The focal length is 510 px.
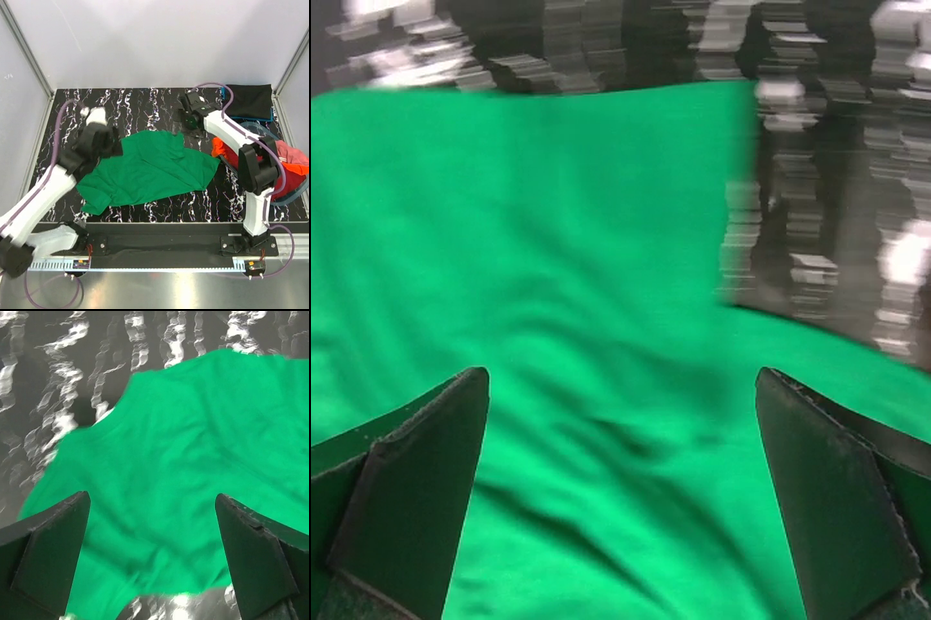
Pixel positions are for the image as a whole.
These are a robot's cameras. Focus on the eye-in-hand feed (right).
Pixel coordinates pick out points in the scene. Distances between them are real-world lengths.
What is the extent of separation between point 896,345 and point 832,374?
0.029 meters

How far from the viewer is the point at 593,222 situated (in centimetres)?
22.5

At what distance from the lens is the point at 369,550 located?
3.20 inches

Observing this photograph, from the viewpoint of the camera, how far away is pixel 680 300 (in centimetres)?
22.6

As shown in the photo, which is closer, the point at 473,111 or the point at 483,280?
the point at 473,111

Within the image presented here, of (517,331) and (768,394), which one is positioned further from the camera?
(517,331)

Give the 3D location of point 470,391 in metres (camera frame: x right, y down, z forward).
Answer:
(-0.040, 0.022, 0.133)

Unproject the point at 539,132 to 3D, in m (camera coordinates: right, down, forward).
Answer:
(-0.035, -0.076, 0.218)

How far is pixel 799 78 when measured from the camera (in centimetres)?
19.3

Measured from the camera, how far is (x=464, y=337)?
0.251 m

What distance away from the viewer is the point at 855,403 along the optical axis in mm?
226

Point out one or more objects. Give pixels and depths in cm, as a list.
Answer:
- green cloth [532, 286]: 23.8 cm

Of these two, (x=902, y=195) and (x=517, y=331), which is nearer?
(x=902, y=195)

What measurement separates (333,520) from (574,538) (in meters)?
0.218

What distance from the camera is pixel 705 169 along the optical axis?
20.9cm

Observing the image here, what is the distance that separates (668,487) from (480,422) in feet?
0.449

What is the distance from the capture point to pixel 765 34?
0.623ft

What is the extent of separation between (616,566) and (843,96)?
9.63 inches
